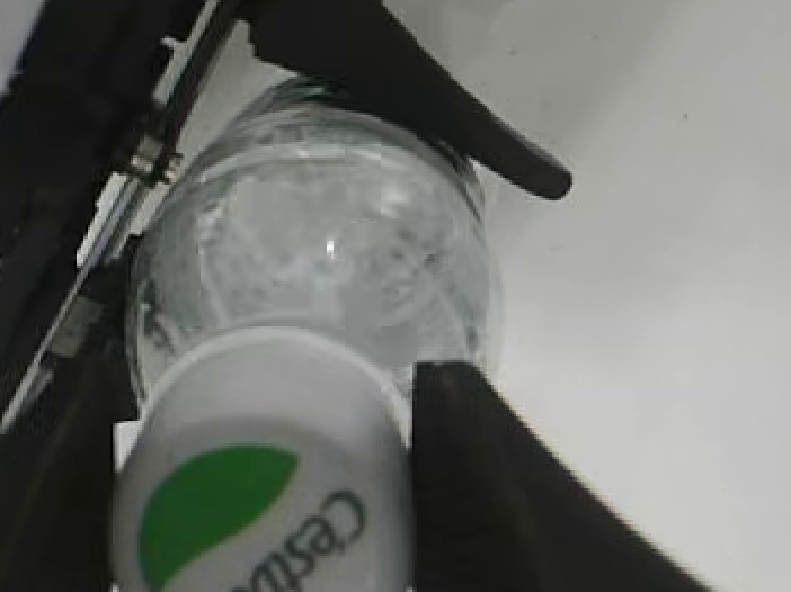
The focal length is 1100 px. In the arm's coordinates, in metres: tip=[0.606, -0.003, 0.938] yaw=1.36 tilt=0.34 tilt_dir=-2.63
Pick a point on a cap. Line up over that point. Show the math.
Cap: pixel (262, 536)
Where the gripper would land: (268, 447)
Gap right in the picture ≈ 0.005 m
Gap up in the picture ≈ 0.004 m
Picture right, in the arm's axes = (cos(yaw), sin(yaw)) = (cos(1.36), sin(1.36)) = (0.209, 0.978)
Picture up, in the arm's axes = (-sin(yaw), cos(yaw)) = (-0.978, 0.209)
Move = gap right × picture right + gap up × picture up = 0.005 × (0.209, 0.978) + 0.004 × (-0.978, 0.209) = (-0.003, 0.006) m
Target = tip + move = (0.606, -0.003) + (-0.003, 0.006) = (0.603, 0.003) m
Length of the move = √((-0.003)² + 0.006²) = 0.007 m
Lined up before moving (within 0.02 m)? 0.007 < 0.02, so yes
